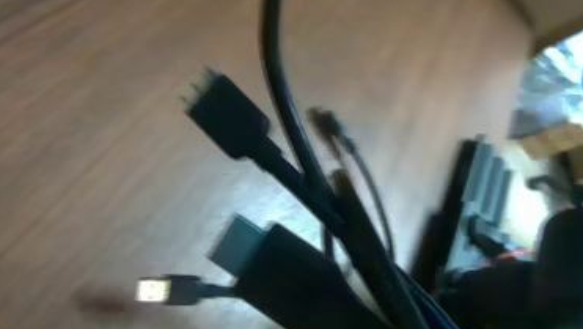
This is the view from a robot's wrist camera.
<question>Give me the range from the camera to the spot at pixel (533, 85).</question>
<answer>206.8 centimeters</answer>
<question>So is the spot at pixel (0, 7) further from the camera than 70 centimeters, would you say? Yes or no?</question>
<answer>no</answer>
<question>Compute the depth of the spot at pixel (186, 38) in camera coordinates.</question>
<answer>35.5 centimeters</answer>
<question>which one is more distant the spot at pixel (230, 0) or the spot at pixel (552, 123)</question>
<answer>the spot at pixel (552, 123)</answer>
<question>Determine whether the spot at pixel (469, 159) is positioned farther from the camera than the spot at pixel (302, 118). Yes or no?</question>
<answer>yes</answer>
